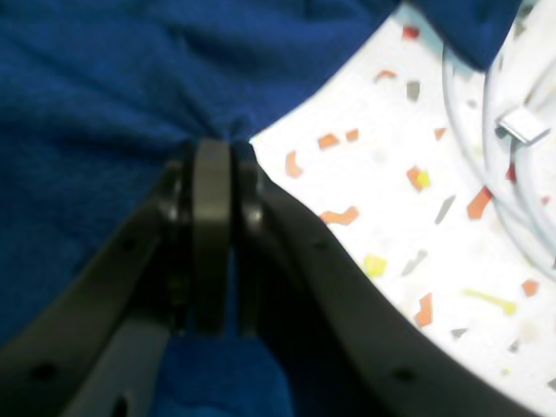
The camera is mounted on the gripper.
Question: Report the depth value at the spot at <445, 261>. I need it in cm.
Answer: about 22.4 cm

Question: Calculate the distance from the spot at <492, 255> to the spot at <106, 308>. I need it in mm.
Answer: about 209 mm

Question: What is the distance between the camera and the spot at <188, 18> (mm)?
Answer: about 190 mm

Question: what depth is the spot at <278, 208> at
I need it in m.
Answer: about 0.095 m

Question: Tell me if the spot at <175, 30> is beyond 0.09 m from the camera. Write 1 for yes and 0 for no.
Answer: 1

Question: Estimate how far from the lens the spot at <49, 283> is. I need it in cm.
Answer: about 17.7 cm

